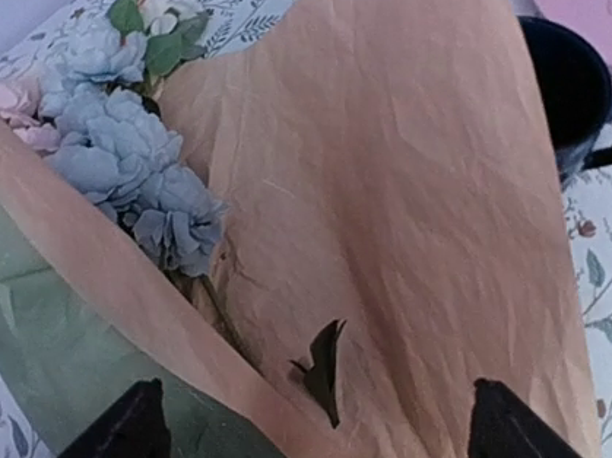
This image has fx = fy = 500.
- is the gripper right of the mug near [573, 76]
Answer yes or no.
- no
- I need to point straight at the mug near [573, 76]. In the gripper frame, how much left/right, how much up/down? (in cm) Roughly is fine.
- 14 centimeters right; 2 centimeters up
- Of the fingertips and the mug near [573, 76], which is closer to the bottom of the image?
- the fingertips
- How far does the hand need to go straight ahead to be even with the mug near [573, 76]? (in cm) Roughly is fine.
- 18 centimeters
